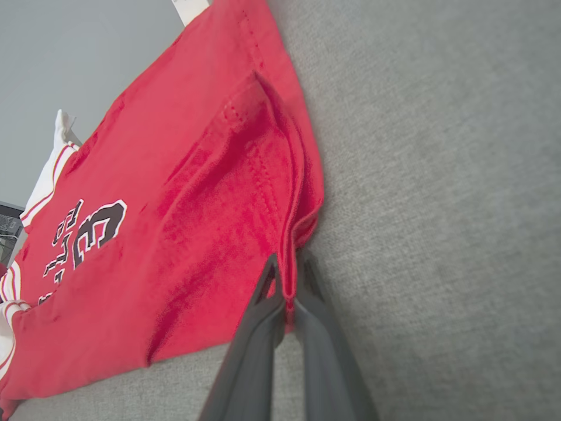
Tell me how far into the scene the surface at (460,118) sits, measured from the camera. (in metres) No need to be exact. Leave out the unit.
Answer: 0.08
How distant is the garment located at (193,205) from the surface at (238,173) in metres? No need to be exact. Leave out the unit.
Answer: 0.02
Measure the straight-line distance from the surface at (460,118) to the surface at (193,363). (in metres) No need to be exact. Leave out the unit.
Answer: 0.13
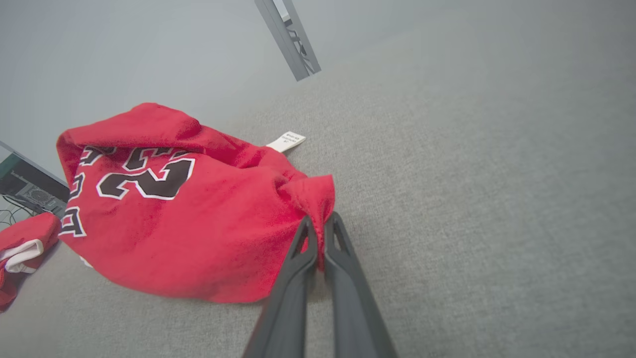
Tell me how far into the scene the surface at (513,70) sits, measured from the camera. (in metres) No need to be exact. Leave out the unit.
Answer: 0.19
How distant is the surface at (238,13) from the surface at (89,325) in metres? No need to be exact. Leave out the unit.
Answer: 0.60
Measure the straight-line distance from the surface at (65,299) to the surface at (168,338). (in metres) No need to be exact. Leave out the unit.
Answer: 0.18
